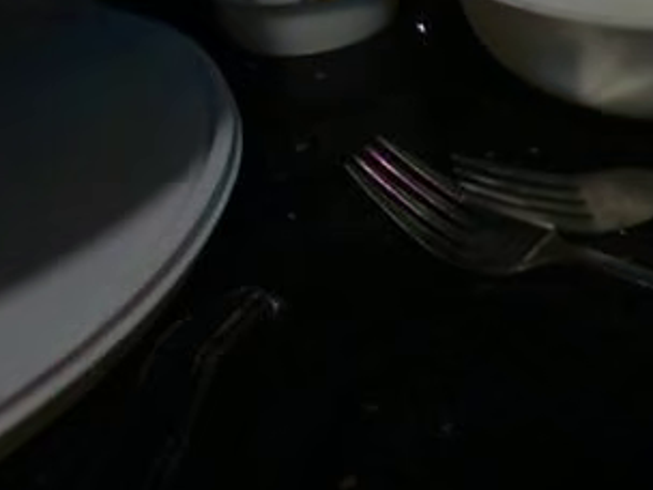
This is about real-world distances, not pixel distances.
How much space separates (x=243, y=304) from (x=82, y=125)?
0.168 meters

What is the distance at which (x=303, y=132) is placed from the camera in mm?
275

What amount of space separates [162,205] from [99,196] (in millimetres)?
17

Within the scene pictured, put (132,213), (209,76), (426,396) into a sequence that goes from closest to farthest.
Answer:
(426,396), (132,213), (209,76)

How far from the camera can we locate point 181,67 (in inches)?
10.93

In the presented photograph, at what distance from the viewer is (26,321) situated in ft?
0.683

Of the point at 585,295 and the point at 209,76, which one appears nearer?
the point at 585,295

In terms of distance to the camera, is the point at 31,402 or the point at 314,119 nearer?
the point at 31,402

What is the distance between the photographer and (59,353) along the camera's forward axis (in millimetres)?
201

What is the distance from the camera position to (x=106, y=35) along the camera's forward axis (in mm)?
301

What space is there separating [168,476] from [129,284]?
0.136m

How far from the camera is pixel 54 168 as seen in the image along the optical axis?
9.70 inches

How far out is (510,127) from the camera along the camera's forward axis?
0.259 metres

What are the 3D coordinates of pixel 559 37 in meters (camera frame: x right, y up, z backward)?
(0.059, 0.052, -0.214)

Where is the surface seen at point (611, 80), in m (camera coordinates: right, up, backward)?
(0.074, 0.043, -0.219)

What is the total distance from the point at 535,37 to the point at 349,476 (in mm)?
117

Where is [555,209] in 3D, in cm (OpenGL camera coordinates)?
(6.0, 0.9, -22.6)

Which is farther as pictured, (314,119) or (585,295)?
(314,119)

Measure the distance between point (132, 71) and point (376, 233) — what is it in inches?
3.96

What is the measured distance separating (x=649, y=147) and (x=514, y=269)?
0.207ft

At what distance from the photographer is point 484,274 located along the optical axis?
0.215 metres

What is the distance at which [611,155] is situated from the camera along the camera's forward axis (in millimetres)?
241

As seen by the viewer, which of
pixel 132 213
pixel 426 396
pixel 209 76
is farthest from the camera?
pixel 209 76
